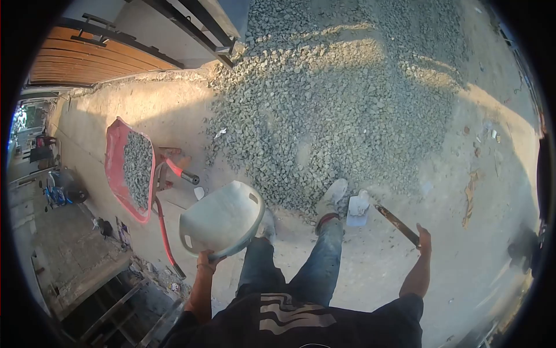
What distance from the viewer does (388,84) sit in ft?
2.497

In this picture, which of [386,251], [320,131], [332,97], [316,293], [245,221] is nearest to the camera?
[316,293]

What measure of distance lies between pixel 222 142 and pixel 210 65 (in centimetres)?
62.9

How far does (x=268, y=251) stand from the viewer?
774 millimetres

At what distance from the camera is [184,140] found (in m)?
1.312

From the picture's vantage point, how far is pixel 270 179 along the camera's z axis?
1117 mm

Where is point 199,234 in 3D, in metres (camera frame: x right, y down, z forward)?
(-0.393, 0.268, 0.764)

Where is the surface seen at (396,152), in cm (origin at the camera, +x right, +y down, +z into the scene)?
(76.8, -17.4, 98.7)

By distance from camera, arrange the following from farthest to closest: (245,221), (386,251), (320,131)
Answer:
1. (386,251)
2. (320,131)
3. (245,221)

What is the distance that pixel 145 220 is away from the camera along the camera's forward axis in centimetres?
90.2

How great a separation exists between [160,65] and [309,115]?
1314 millimetres

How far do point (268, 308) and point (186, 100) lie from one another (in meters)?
1.522

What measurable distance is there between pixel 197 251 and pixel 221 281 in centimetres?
120.2

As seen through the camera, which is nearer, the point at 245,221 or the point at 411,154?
the point at 245,221

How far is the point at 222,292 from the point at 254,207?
1.505m

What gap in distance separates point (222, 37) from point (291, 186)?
0.978 m

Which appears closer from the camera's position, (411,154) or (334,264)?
(334,264)

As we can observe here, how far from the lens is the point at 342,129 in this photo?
96.4 cm

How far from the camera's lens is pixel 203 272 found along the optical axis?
0.469m

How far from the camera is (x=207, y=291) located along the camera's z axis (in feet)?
1.392

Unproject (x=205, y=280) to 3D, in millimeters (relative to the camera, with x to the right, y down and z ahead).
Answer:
(-232, 311, 447)

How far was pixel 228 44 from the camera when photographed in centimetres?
70.8

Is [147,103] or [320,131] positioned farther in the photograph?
[147,103]
